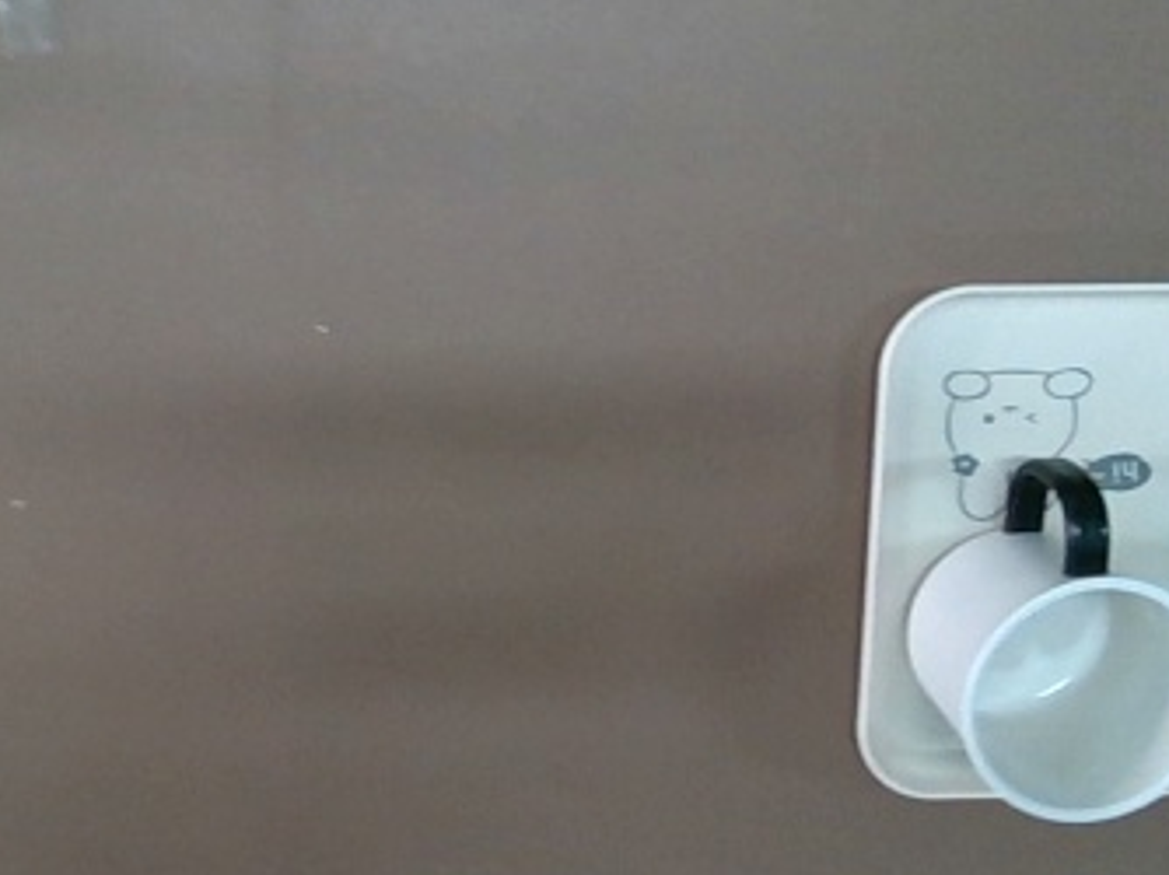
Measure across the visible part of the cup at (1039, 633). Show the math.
Actual span: about 11.7 cm
Edges: (966, 540), (1164, 790)
Span in the image = sqrt((1164 - 966)^2 + (790 - 540)^2) = 319 px
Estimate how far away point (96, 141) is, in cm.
52.2
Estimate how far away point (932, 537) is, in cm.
55.8
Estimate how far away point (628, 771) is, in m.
0.59
